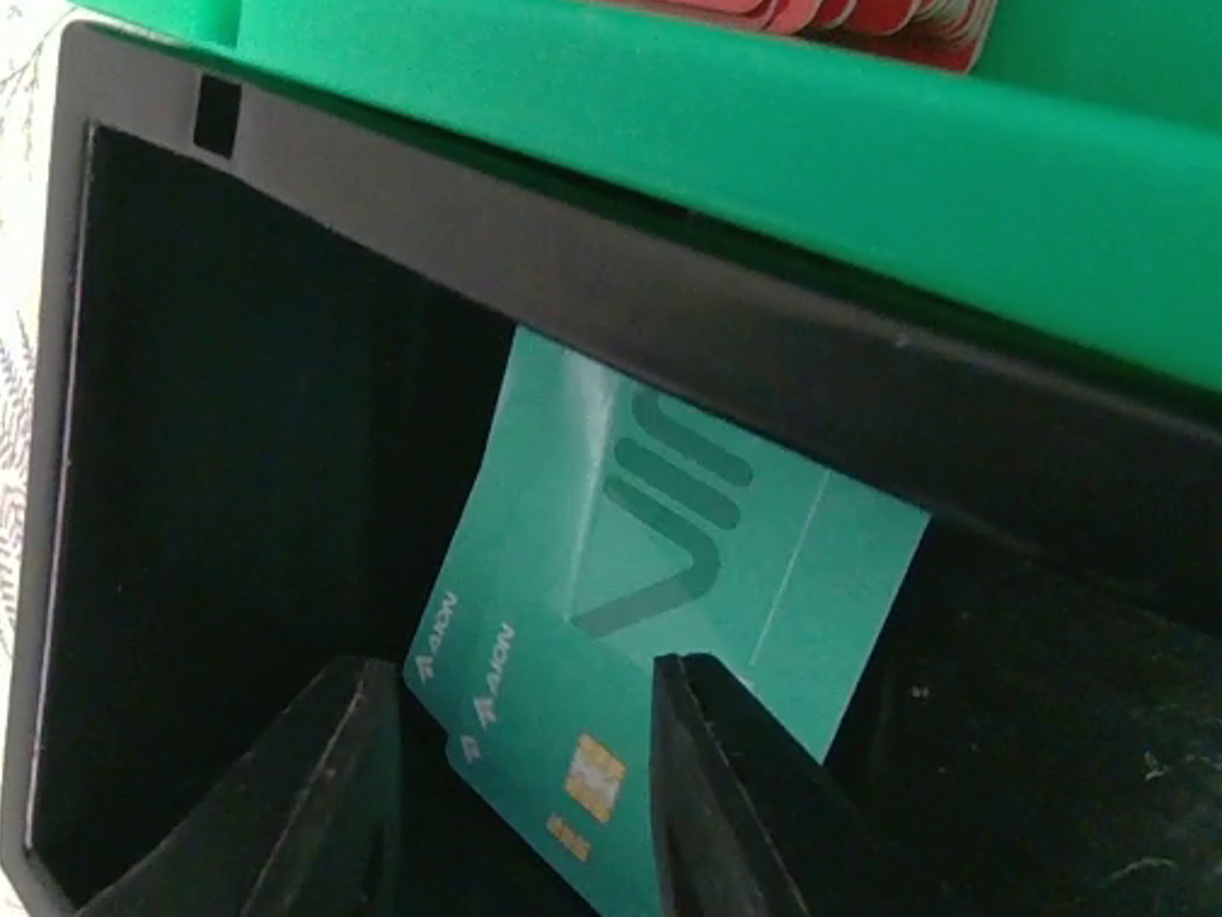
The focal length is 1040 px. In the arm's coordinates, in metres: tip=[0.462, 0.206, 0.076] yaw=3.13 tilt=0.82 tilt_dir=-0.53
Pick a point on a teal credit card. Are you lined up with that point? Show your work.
Teal credit card: pixel (659, 540)
Where the gripper would land, going straight down: (785, 605)
Offset right in the image ≈ -0.018 m
Offset up in the image ≈ 0.006 m
Image right, in the arm's axes = (cos(yaw), sin(yaw)) = (cos(3.13), sin(3.13)) = (-1.000, 0.012)
Image up, in the arm's axes = (-sin(yaw), cos(yaw)) = (-0.012, -1.000)
Move = offset right × image right + offset up × image up = -0.018 × (-1.000, 0.012) + 0.006 × (-0.012, -1.000) = (0.018, -0.006) m
New position = tip + move = (0.462, 0.206) + (0.018, -0.006) = (0.480, 0.200) m
Length of the move = √(0.018² + (-0.006)²) = 0.019 m
Lined up (within 0.02 m)? 0.019 < 0.02, so yes
